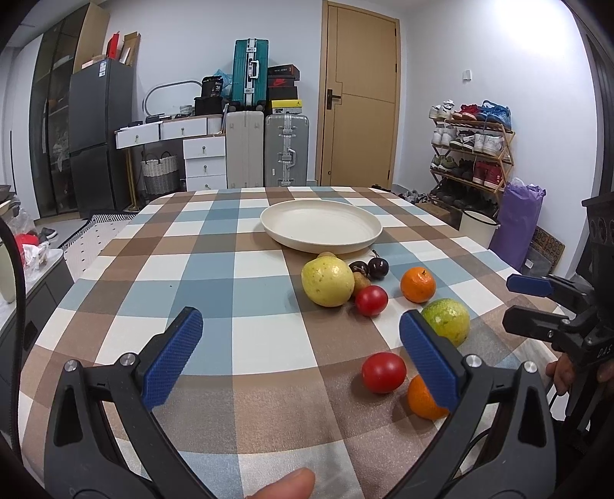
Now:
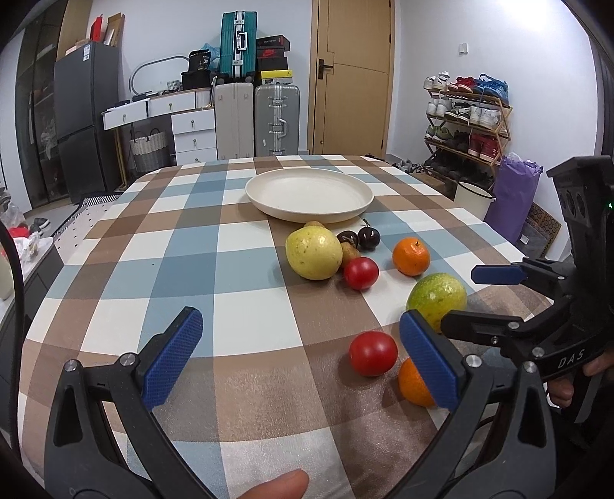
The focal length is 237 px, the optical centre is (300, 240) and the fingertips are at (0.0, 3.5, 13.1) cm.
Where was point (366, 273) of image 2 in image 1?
[376, 300]
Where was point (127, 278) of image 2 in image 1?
[144, 297]
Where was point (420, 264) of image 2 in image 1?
[426, 292]
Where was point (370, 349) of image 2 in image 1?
[381, 368]
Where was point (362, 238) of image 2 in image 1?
[371, 268]
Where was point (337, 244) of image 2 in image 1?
[350, 274]
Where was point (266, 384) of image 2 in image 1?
[284, 400]
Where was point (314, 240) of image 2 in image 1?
[329, 270]
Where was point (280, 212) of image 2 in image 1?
[294, 242]
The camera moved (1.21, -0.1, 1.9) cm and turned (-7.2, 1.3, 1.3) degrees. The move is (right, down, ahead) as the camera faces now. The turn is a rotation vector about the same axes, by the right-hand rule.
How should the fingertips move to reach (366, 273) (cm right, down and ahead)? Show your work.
Same point in image 1: (376, 300)
Lens distortion: small
With the camera's turn undone = (376, 300) rotated by (7.2, -1.3, -1.3) degrees = (369, 267)
Parallax in y = 267 − 273 = -6 px, too small to triangulate
Depth ≈ 25.1 cm
Right of the camera ≈ 7.2 cm
Down from the camera ≈ 3.5 cm
Offset = (right, down, depth) − fingertips = (7.2, 3.5, 25.1) − (0.0, 3.5, 13.1) = (7.2, 0.0, 12.0) cm
Would the fingertips close on that exact spot? no
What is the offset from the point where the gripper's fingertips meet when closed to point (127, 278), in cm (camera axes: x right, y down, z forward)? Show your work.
Same point in image 1: (144, 297)
Lens distortion: too large to triangulate
Depth ≈ 24.9 cm
Right of the camera ≈ -23.0 cm
Down from the camera ≈ 5.0 cm
Offset = (right, down, depth) − fingertips = (-23.0, 5.0, 24.9) − (0.0, 3.5, 13.1) = (-23.0, 1.5, 11.8) cm
Would the fingertips close on that exact spot? no
